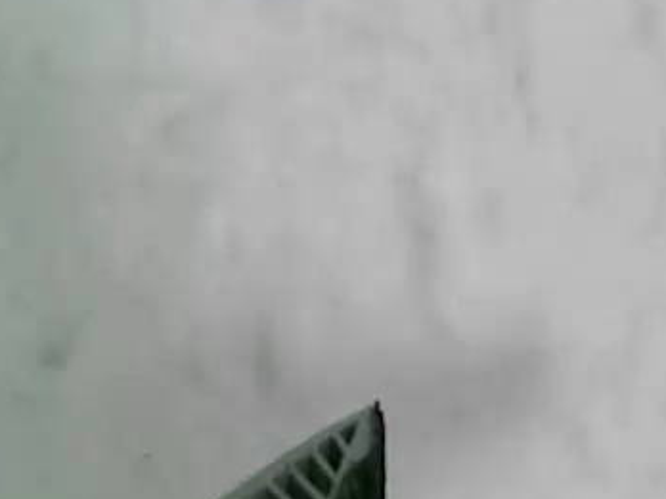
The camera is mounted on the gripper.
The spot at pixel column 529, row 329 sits 0.16 m from the camera.
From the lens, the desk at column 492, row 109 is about 0.17 m away.
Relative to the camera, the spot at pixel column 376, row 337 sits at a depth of 0.17 m.
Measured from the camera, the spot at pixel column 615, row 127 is 0.16 m away.
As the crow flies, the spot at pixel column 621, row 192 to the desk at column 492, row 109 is 0.03 m.
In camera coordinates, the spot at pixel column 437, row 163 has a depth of 0.17 m.
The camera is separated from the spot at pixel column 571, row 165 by 0.16 m.
